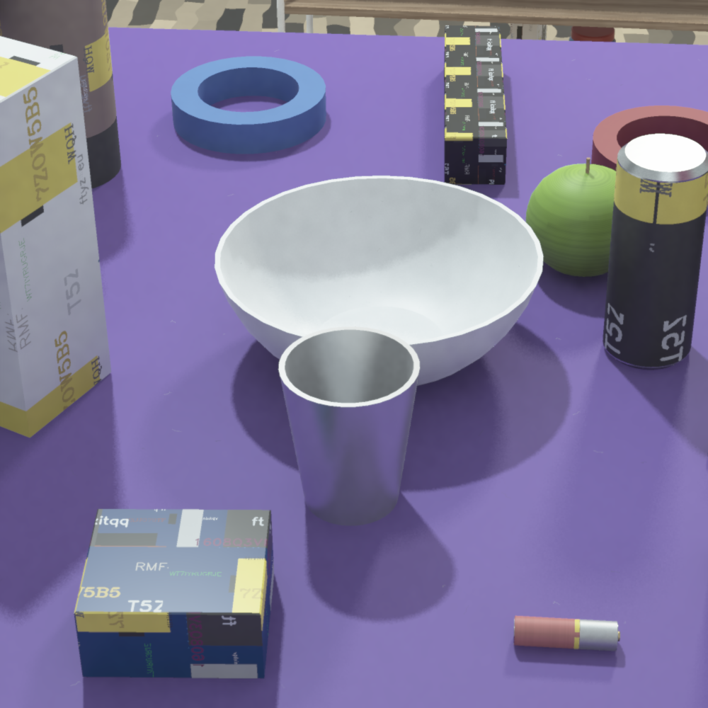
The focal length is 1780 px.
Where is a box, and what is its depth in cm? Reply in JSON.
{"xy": [474, 106], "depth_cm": 127.1}
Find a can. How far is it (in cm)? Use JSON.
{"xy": [655, 250], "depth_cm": 101.1}
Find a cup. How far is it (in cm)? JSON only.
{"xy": [350, 435], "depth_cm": 90.2}
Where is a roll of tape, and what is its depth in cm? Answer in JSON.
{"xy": [248, 125], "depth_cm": 128.2}
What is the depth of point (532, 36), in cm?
263.8
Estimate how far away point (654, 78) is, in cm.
139.1
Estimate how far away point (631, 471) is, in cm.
98.2
